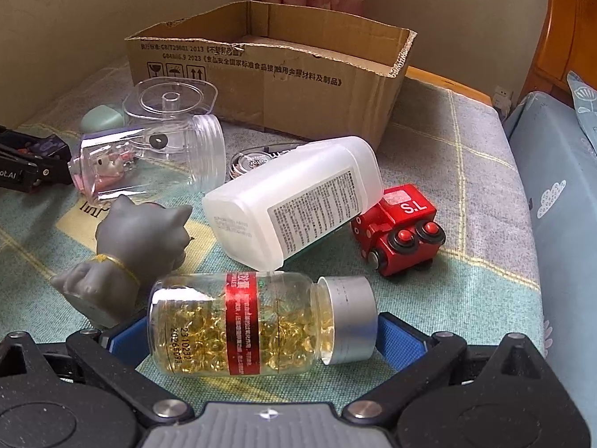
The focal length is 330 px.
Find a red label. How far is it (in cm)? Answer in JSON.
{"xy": [241, 285], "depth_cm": 12.3}
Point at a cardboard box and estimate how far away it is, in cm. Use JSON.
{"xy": [305, 73], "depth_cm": 22.7}
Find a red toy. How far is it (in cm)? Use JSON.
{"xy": [396, 235], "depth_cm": 17.3}
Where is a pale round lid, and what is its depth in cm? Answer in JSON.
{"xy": [352, 299], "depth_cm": 12.2}
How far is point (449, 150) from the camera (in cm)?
28.6
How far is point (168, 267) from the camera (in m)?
0.162
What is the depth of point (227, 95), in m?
0.271
